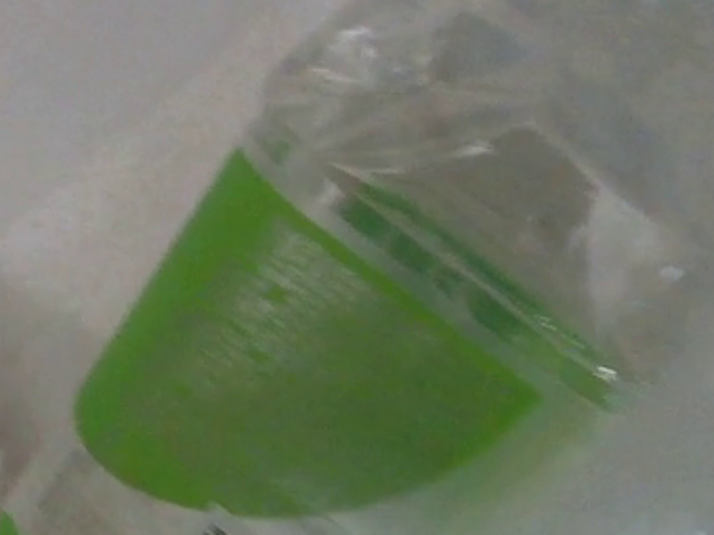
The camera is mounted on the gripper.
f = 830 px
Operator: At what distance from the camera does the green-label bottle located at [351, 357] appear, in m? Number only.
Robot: 0.087
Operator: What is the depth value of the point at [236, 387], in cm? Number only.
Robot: 9.1
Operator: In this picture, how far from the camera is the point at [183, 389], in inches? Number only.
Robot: 3.7
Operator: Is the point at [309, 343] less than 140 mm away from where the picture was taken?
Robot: Yes.
